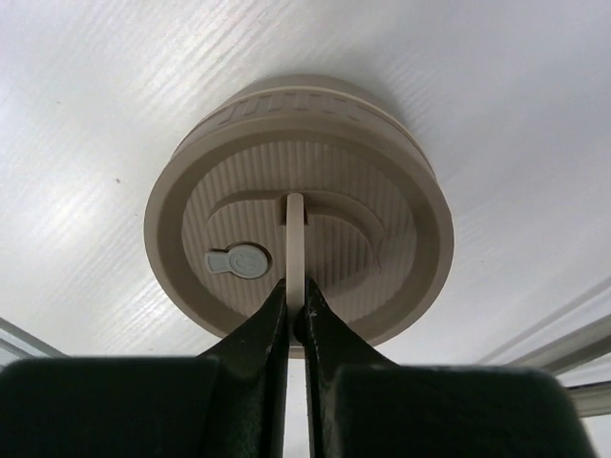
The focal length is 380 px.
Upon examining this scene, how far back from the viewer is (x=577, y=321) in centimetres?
23.2

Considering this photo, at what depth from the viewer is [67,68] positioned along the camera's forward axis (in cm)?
16.4

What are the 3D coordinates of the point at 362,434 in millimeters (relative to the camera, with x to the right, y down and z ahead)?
(5, 17, 31)

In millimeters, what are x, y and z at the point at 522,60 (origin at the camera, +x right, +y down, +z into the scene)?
(90, -71, 153)

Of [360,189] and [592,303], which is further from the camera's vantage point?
[592,303]

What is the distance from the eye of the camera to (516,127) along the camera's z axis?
168 mm

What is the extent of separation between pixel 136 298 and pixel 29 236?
7.0cm

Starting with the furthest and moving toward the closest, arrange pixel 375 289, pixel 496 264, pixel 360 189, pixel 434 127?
pixel 496 264
pixel 434 127
pixel 375 289
pixel 360 189

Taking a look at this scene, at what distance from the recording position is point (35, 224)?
211mm

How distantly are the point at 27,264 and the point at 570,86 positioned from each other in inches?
11.99

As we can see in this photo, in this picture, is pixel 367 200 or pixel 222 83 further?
pixel 222 83

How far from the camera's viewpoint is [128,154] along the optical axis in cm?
18.5

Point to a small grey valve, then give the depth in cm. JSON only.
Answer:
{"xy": [240, 260], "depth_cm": 14.0}

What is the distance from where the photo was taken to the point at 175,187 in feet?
0.412

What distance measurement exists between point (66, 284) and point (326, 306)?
202 millimetres

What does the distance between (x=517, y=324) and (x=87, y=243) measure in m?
0.268

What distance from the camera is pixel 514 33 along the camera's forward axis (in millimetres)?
148

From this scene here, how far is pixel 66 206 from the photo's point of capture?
8.01 inches
